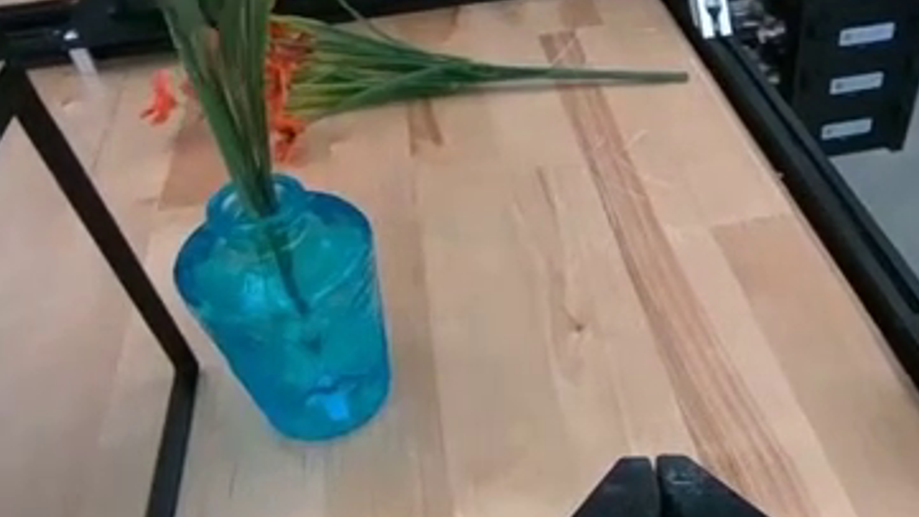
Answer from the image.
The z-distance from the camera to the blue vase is 28.2cm.
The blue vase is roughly 6.3cm across.
